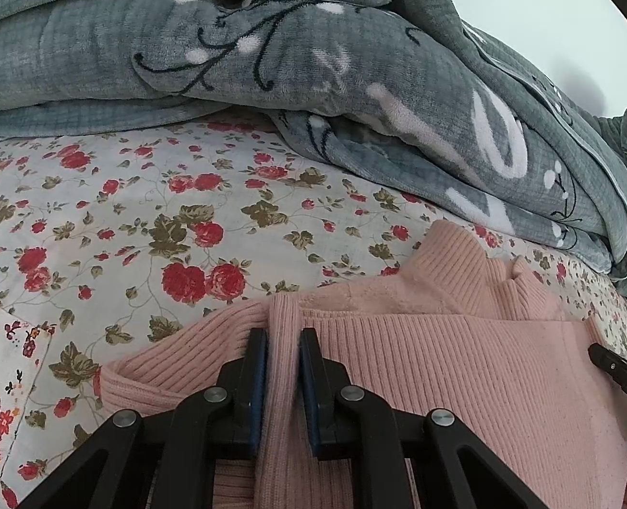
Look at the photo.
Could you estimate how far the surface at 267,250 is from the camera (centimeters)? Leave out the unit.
16.2
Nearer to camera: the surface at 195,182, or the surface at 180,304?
surface at 180,304
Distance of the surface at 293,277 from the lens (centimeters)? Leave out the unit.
15.5
